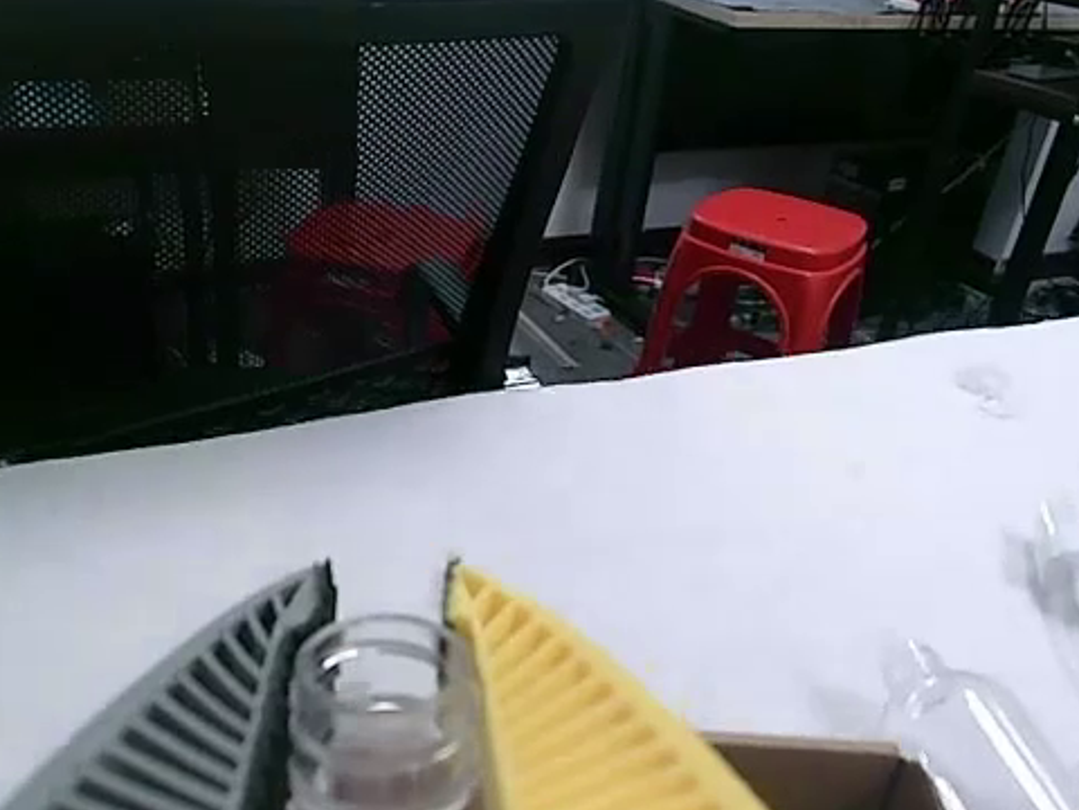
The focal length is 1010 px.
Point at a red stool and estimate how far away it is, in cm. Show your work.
Position in the image: (756, 275)
Opposite edges: (666, 273), (855, 317)
Span in the image = sqrt((855 - 666)**2 + (317 - 273)**2) = 194 px
Physical span ~ 30.4 cm
Depth = focal length * physical span / span in the image = 1010 * 30.4 / 194 = 158.3 cm
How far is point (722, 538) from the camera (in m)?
0.411
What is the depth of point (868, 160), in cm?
215.3
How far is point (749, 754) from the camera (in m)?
0.206
